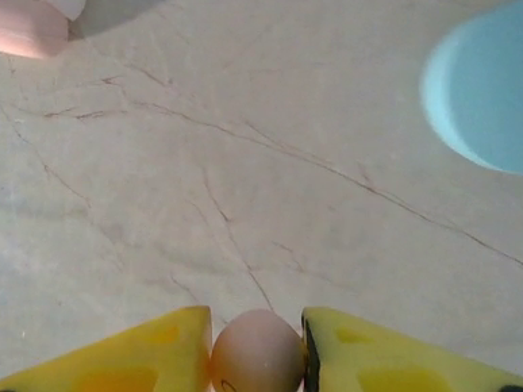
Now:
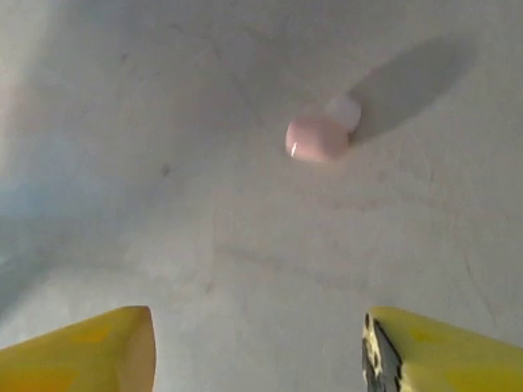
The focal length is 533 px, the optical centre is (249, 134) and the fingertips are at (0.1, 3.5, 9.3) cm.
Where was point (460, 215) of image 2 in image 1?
[199, 125]
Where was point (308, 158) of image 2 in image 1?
[15, 52]
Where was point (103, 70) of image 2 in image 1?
out of view
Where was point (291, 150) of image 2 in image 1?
out of view
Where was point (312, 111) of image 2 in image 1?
out of view
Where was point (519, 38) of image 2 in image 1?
out of view
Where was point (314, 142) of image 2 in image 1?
[23, 31]
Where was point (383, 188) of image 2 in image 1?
[110, 94]
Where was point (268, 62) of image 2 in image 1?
out of view
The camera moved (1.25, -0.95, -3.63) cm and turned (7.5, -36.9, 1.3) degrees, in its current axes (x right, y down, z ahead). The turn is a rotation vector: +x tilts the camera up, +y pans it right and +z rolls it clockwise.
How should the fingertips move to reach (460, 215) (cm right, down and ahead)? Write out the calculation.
Match in image 1: (199, 125)
Lens distortion: small
With the camera's turn undone = (199, 125) rotated by (-7.5, 36.9, -1.3) degrees = (578, 199)
Parallax in x = 578 - 460 = 118 px
Pixels from centre = 578 - 249 = 329 px
Depth = (focal length * move right - pixels from centre * move ahead) / parallax = (533 * 1.25 - 329 * (-3.63)) / 118 = (666.25 - (-1194.27)) / 118 = 1860.52 / 118 = 15.8 cm
Right of the camera = (x - centre x) * depth / focal length = (460 - 249) * 15.8 / 533 = 6.3 cm
Down from the camera = (y - centre y) * depth / focal length = (215 - 134) * 15.8 / 533 = 2.4 cm
From the fingertips = (right, down, depth) - fingertips = (6.3, 2.4, 15.8) - (0.1, 3.5, 9.3) = (6.2, -1.1, 6.5) cm
Would the fingertips close on that exact spot? no
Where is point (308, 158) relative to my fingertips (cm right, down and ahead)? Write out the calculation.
Match in image 1: (15, 52)
Lens distortion: small
With the camera's turn undone = (15, 52) rotated by (-7.5, 36.9, -1.3) degrees = (374, 129)
Parallax in x = 374 - 308 = 66 px
Pixels from centre = 374 - 249 = 125 px
Depth = (focal length * move right - pixels from centre * move ahead) / parallax = (533 * 1.25 - 125 * (-3.63)) / 66 = (666.25 - (-453.75)) / 66 = 1120 / 66 = 17.0 cm
Right of the camera = (x - centre x) * depth / focal length = (308 - 249) * 17.0 / 533 = 1.9 cm
Down from the camera = (y - centre y) * depth / focal length = (158 - 134) * 17.0 / 533 = 0.8 cm
From the fingertips = (right, down, depth) - fingertips = (1.9, 0.8, 17.0) - (0.1, 3.5, 9.3) = (1.8, -2.7, 7.7) cm
Would the fingertips close on that exact spot? no
